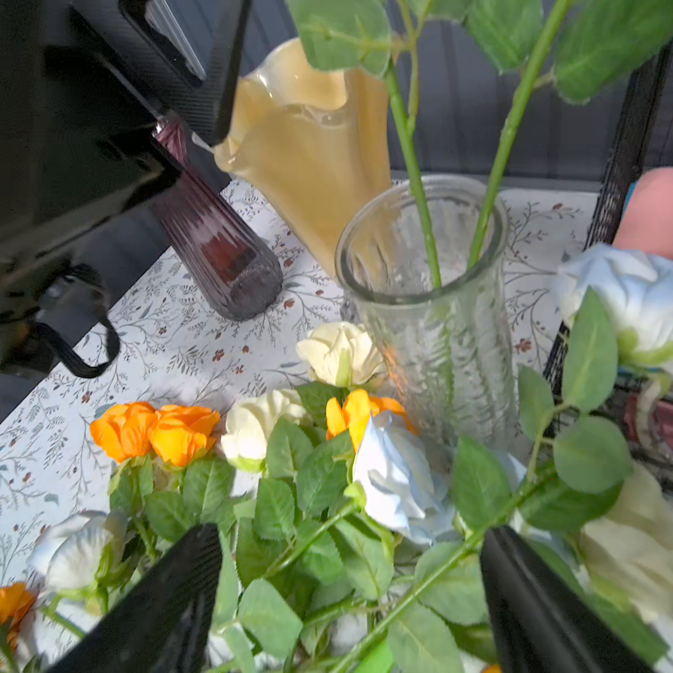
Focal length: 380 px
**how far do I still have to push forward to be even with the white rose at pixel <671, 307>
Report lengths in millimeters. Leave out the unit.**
110

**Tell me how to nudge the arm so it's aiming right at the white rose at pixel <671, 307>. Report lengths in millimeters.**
right by 155; up by 14

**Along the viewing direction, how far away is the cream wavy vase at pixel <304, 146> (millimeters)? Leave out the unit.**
217

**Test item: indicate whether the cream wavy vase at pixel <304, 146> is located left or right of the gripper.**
left

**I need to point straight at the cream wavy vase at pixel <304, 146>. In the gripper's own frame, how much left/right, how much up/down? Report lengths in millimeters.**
left by 30; up by 79

